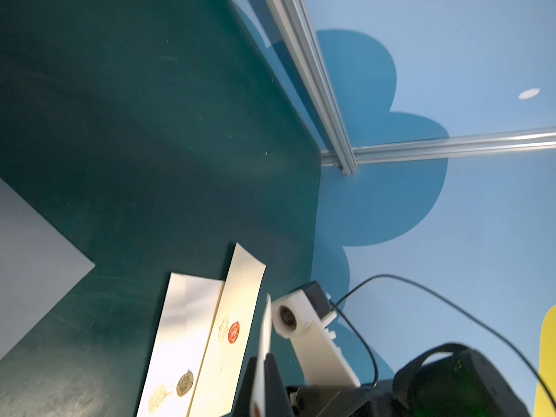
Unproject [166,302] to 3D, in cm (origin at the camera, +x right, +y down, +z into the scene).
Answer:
(-11.4, 9.0, 22.4)

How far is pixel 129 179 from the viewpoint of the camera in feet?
0.626

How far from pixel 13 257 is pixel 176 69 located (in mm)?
197

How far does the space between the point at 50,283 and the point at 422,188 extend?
74.0 centimetres

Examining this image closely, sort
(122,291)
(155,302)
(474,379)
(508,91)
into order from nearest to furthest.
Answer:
1. (474,379)
2. (122,291)
3. (155,302)
4. (508,91)

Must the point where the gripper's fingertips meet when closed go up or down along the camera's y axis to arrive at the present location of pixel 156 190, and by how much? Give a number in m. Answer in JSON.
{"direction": "up", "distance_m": 0.072}

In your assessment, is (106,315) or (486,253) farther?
(486,253)

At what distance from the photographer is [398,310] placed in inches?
24.16

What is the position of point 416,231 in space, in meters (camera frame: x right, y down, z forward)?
(0.358, 0.060, 0.634)

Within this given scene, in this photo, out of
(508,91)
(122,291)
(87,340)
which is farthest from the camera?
(508,91)

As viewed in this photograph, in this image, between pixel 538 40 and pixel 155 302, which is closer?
pixel 155 302

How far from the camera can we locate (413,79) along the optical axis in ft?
1.490

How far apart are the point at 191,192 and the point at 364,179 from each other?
22.45 inches

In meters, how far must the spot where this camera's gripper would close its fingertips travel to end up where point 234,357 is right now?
0.299

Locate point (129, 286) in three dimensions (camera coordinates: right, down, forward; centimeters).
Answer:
(-13.0, 6.3, 19.0)

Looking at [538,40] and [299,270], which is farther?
[299,270]

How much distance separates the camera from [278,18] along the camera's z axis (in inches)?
11.19

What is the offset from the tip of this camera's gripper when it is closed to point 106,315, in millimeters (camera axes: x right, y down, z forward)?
(-132, 24, 82)

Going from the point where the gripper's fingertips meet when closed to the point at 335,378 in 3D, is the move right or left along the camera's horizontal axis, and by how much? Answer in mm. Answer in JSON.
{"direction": "right", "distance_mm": 52}

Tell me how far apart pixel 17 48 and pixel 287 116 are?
1.284ft

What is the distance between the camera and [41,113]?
0.139 metres

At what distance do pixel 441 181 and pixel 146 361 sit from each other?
2.364ft

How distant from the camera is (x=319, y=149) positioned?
2.232ft

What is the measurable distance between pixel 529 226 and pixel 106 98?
79.9 cm

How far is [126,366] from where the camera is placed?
0.188m

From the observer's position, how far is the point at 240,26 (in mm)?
324

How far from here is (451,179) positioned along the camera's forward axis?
2.069ft
